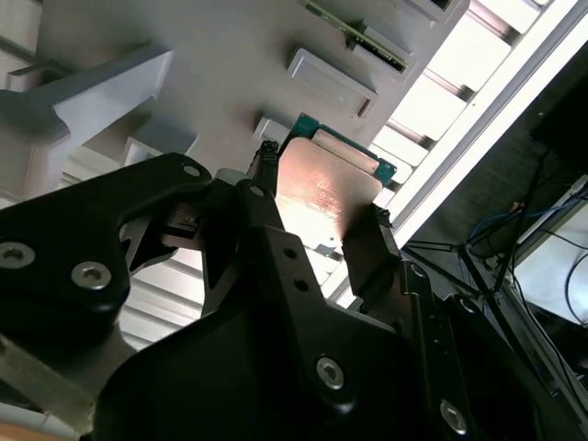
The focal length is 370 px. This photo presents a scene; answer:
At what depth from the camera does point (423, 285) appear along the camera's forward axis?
111 millimetres

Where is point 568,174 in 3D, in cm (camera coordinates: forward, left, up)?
(115.4, -88.3, 14.3)

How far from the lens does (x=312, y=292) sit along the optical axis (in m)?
0.078

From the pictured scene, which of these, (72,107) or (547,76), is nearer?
(72,107)

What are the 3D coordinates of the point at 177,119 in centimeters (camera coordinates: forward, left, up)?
(25.0, 7.9, 6.8)

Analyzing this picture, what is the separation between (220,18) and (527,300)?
146.9cm

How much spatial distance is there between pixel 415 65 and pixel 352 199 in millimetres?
130

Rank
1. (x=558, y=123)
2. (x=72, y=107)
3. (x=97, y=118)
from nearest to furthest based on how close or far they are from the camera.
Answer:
(x=72, y=107) → (x=97, y=118) → (x=558, y=123)

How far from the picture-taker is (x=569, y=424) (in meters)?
0.080

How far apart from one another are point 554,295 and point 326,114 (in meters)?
1.423

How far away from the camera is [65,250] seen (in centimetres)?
6.5

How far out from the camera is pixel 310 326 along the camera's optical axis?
0.228 ft

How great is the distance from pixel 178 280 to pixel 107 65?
0.216 m

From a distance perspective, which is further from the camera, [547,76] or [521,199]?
[521,199]

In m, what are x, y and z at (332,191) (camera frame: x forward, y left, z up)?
(0.145, -0.016, 0.011)

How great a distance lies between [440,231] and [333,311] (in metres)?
1.350

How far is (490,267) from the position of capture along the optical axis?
131.5 centimetres

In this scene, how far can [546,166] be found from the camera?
114.9cm

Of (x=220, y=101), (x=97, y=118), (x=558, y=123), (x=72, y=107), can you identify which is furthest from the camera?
(x=558, y=123)

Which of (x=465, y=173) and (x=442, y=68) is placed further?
(x=465, y=173)

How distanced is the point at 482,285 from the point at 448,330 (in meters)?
1.077

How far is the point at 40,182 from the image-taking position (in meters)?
0.122

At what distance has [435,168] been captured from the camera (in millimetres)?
271
